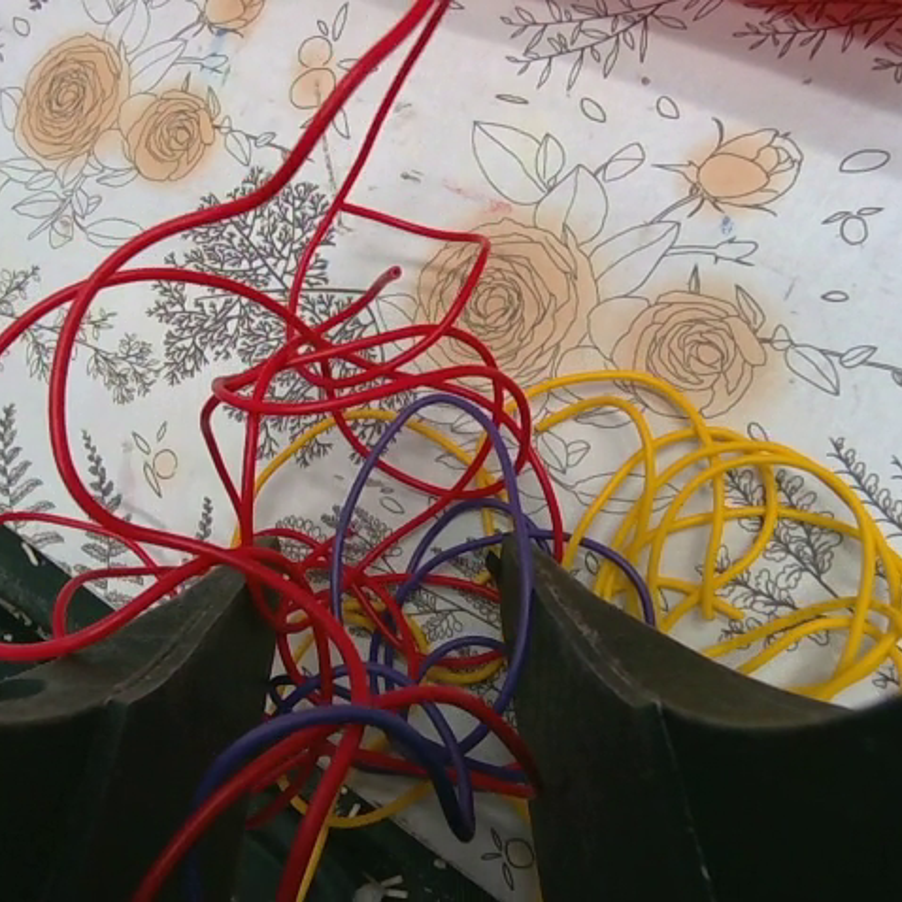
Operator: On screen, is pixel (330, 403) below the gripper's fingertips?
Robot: No.
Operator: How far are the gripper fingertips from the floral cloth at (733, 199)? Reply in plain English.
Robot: The distance from the fingertips to the floral cloth is 100 mm.
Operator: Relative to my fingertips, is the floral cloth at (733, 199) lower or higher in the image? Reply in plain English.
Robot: In the image, the floral cloth at (733, 199) appears higher than the fingertips.
